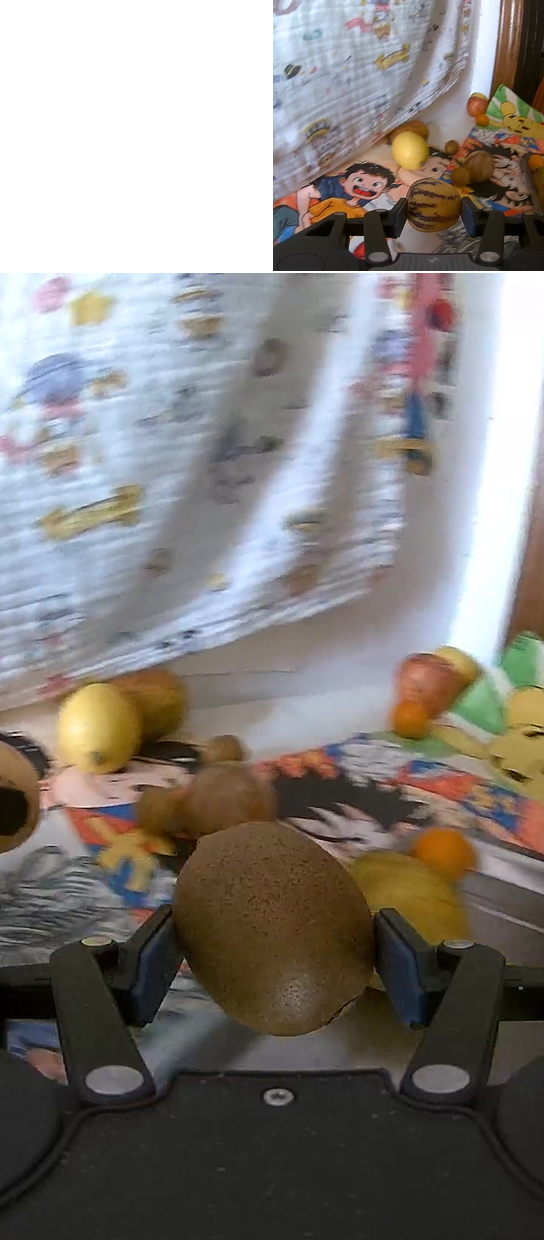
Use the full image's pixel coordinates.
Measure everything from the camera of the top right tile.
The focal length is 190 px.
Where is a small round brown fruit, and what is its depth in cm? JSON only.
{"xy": [461, 176], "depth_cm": 26.1}
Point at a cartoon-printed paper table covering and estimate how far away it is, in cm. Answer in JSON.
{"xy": [335, 198], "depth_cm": 22.0}
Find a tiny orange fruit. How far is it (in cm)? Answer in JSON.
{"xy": [482, 120], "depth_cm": 47.4}
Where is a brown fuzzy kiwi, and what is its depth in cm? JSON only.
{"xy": [480, 165], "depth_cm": 26.7}
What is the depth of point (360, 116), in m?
0.232
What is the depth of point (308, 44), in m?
0.131
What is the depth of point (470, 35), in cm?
48.6
